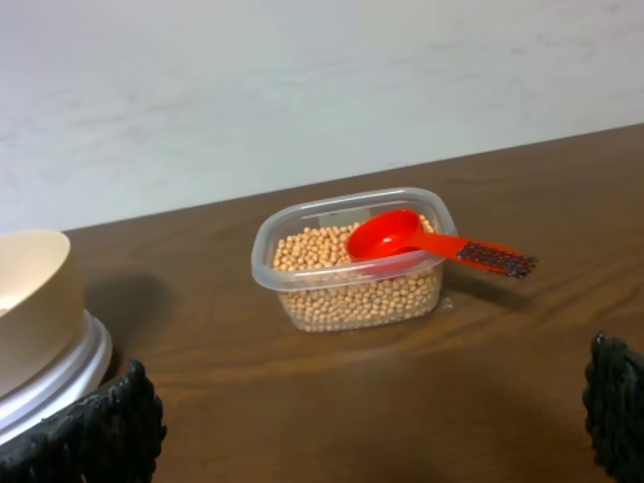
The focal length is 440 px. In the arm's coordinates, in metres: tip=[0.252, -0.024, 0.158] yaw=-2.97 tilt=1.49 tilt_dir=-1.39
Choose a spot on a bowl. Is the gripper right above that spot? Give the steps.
Bowl: pixel (8, 273)
Going straight down, the gripper lands: below the picture
Gap right in the picture ≈ -0.318 m
Gap up in the picture ≈ 0.244 m
Picture right, in the arm's axes = (cos(yaw), sin(yaw)) = (cos(-2.97), sin(-2.97)) = (-0.985, -0.171)
Picture up, in the arm's axes = (-sin(yaw), cos(yaw)) = (0.171, -0.985)
Move = gap right * picture right + gap up * picture up = -0.318 * (-0.985, -0.171) + 0.244 * (0.171, -0.985) = (0.355, -0.186) m
Target = tip + move = (0.252, -0.024) + (0.355, -0.186) = (0.607, -0.210) m
Length of the move = sqrt(0.355^2 + (-0.186)^2) = 0.401 m
Lined up (within 0.02 m)? 0.401 >= 0.02, so no
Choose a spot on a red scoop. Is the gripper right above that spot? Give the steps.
Red scoop: pixel (391, 235)
Going straight down, the gripper lands: below the picture
Gap right in the picture ≈ 0.012 m
Gap up in the picture ≈ 0.230 m
Picture right, in the arm's axes = (cos(yaw), sin(yaw)) = (cos(-2.97), sin(-2.97)) = (-0.985, -0.171)
Picture up, in the arm's axes = (-sin(yaw), cos(yaw)) = (0.171, -0.985)
Move = gap right * picture right + gap up * picture up = 0.012 * (-0.985, -0.171) + 0.230 * (0.171, -0.985) = (0.028, -0.229) m
Target = tip + move = (0.252, -0.024) + (0.028, -0.229) = (0.280, -0.253) m
Length of the move = sqrt(0.028^2 + (-0.229)^2) = 0.231 m
Lined up (within 0.02 m)? 0.231 >= 0.02, so no
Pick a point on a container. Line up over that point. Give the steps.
Container: pixel (364, 294)
Going straight down, the gripper lands: below the picture
Gap right in the picture ≈ -0.012 m
Gap up in the picture ≈ 0.195 m
Picture right, in the arm's axes = (cos(yaw), sin(yaw)) = (cos(-2.97), sin(-2.97)) = (-0.985, -0.171)
Picture up, in the arm's axes = (-sin(yaw), cos(yaw)) = (0.171, -0.985)
Move = gap right * picture right + gap up * picture up = -0.012 * (-0.985, -0.171) + 0.195 * (0.171, -0.985) = (0.045, -0.190) m
Target = tip + move = (0.252, -0.024) + (0.045, -0.190) = (0.297, -0.214) m
Length of the move = sqrt(0.045^2 + (-0.190)^2) = 0.195 m
Already lined up (within 0.02 m)? 0.195 >= 0.02, so no
